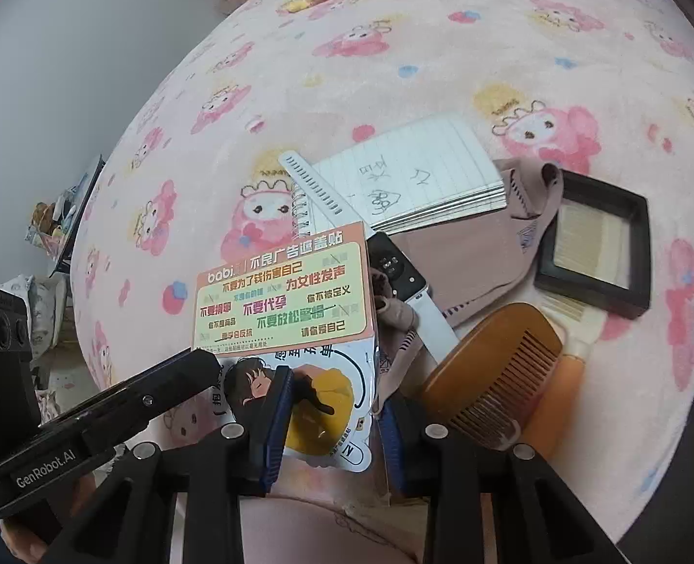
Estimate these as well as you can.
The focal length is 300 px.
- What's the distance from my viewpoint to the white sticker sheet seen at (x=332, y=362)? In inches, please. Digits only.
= 4.3
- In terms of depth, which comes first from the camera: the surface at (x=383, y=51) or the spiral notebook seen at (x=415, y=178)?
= spiral notebook seen at (x=415, y=178)
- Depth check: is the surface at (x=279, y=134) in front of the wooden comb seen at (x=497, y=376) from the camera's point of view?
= Nope
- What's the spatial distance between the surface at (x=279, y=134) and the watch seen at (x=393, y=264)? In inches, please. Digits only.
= 6.2
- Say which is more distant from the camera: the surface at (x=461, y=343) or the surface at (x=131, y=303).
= surface at (x=131, y=303)
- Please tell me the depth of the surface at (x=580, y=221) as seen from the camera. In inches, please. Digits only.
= 5.2
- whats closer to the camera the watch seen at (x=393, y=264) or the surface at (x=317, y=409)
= surface at (x=317, y=409)
